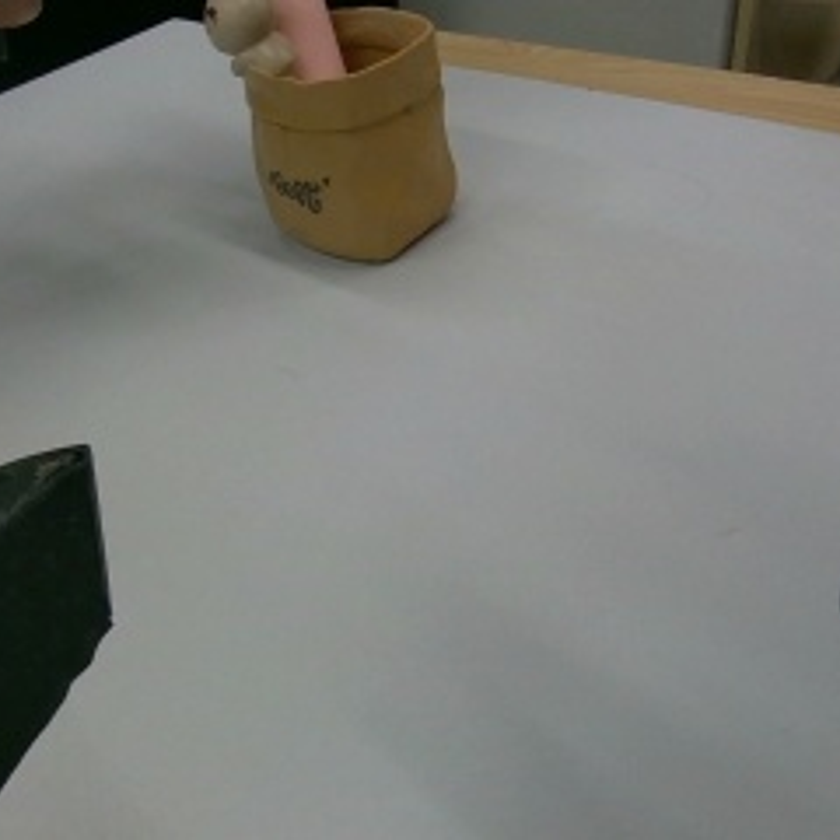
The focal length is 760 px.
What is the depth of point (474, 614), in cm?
18.7
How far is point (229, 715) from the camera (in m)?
0.18
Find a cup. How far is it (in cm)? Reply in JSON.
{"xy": [355, 141], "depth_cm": 27.5}
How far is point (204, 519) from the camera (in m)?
0.23
